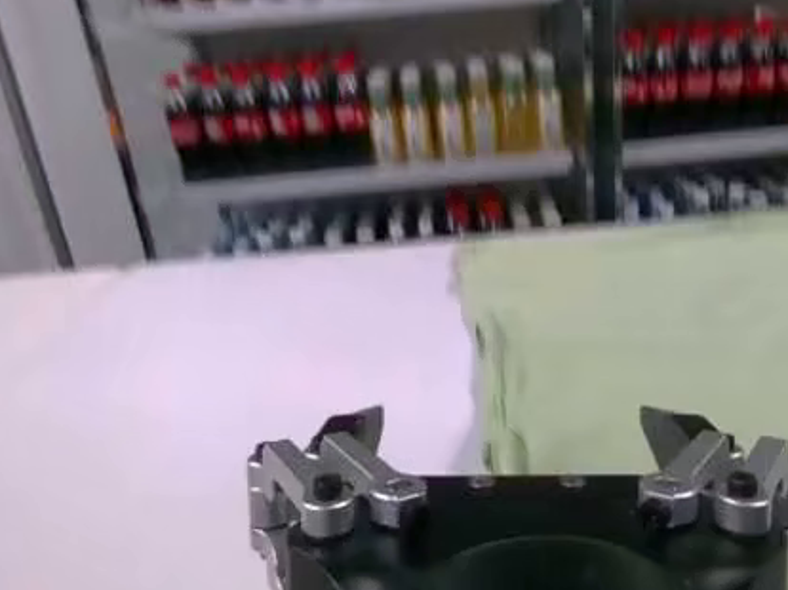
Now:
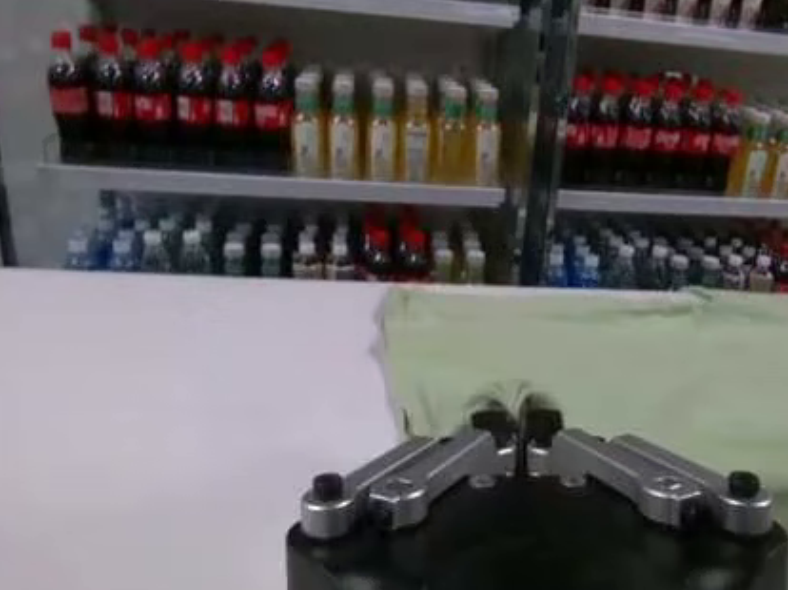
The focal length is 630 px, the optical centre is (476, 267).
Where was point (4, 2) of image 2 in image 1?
[125, 57]
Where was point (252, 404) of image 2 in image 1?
[342, 336]
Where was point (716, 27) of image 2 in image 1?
out of view
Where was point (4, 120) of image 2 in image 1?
[137, 156]
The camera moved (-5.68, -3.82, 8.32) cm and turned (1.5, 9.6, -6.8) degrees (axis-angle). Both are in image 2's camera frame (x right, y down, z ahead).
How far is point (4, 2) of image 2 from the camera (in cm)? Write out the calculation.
Match in image 1: (125, 57)
Lens distortion: small
Without the rotation = (125, 57) rotated by (-1.5, -9.6, 6.8) degrees = (7, 2)
Parallax in x = 7 − 4 = 3 px, too small to triangulate
Estimated depth ≈ 106.6 cm
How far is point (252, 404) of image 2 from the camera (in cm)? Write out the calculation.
Match in image 1: (342, 336)
Lens distortion: small
Without the rotation = (342, 336) rotated by (-1.5, -9.6, 6.8) degrees = (217, 333)
Parallax in y = 333 − 404 = -71 px
Pixels from centre = 333 − 267 = 66 px
Depth = (focal length × move down − pixels from centre × move ahead) / parallax = (630 × (-3.82) − 66 × 8.32) / (-71) = (-2406.6 − 549.12) / (-71) = -2955.72 / (-71) = 41.6 cm
